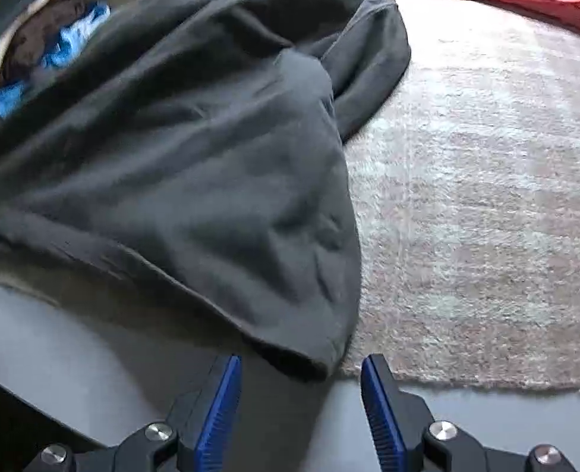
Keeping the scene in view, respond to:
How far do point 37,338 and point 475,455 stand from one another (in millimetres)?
284

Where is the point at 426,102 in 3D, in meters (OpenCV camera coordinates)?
(0.098, -0.098, 0.240)

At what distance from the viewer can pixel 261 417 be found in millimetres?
165

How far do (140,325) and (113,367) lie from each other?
33mm

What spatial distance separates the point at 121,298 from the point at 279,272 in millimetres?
115

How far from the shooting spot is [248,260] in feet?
0.586

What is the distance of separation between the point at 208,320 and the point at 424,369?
11.6 centimetres

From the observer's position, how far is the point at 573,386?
5.04 inches

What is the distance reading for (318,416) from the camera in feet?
0.520

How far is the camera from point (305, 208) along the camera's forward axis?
0.187 metres

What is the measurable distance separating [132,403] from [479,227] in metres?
0.221

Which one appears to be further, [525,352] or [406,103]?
[406,103]

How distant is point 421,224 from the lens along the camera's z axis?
19.3cm

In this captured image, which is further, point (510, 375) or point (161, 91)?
point (161, 91)

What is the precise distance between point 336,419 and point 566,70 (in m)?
0.334

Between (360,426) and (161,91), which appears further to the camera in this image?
(161,91)

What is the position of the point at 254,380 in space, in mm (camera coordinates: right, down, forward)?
(-19, 73, 175)

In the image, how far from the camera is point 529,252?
0.168 m

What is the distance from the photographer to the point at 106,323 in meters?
0.211

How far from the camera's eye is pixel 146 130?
24.2 cm

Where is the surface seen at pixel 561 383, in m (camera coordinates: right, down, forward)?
(0.133, 0.069, 0.131)
